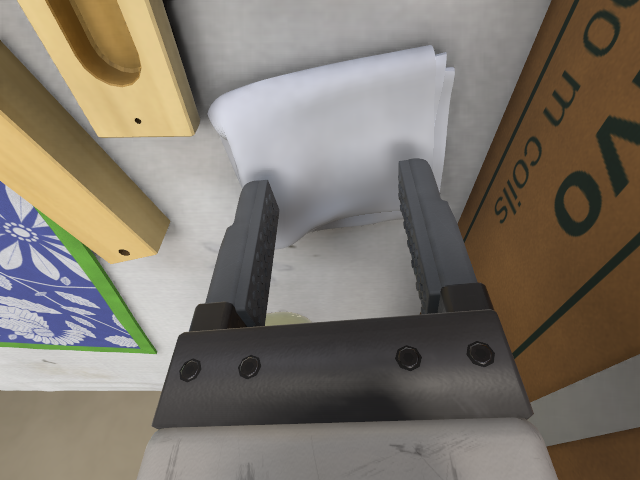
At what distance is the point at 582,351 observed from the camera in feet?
0.305

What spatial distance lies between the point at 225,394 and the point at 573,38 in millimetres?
131

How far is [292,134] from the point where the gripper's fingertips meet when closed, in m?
0.026

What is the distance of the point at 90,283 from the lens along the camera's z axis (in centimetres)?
23.0

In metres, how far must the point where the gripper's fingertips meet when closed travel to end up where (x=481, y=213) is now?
0.075

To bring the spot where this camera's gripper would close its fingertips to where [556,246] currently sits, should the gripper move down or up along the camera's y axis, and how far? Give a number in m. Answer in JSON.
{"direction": "down", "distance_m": 0.022}

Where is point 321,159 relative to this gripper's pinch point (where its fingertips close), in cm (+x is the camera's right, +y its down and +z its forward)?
(-0.5, -1.4, 1.4)

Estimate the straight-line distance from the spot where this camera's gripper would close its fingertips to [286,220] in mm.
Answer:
37

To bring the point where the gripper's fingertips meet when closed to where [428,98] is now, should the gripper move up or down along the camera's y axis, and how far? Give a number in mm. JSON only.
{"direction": "up", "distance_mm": 31}

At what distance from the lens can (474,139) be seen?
14.6 centimetres

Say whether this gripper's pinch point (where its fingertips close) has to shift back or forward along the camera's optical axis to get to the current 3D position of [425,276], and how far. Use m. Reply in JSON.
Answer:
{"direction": "back", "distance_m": 0.042}

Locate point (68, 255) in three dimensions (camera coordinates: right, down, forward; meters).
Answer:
(-0.154, 0.010, 0.207)

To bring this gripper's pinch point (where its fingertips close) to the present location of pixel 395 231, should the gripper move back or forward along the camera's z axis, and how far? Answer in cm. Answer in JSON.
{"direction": "forward", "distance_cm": 6.3}

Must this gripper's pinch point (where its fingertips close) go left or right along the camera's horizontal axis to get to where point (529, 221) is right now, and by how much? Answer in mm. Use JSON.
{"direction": "right", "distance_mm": 68}

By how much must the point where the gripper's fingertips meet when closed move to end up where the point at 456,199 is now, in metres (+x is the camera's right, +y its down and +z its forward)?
(0.065, -0.001, 0.044)

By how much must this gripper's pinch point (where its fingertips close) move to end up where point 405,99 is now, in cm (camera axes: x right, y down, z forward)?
(2.5, -3.0, -0.7)

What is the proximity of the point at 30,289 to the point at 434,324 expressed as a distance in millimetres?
287

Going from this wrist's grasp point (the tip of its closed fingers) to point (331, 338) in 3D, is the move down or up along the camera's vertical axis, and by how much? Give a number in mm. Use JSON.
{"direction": "down", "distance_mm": 41}

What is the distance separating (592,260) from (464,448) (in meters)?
0.068

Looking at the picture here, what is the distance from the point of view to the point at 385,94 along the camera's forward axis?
0.120 m
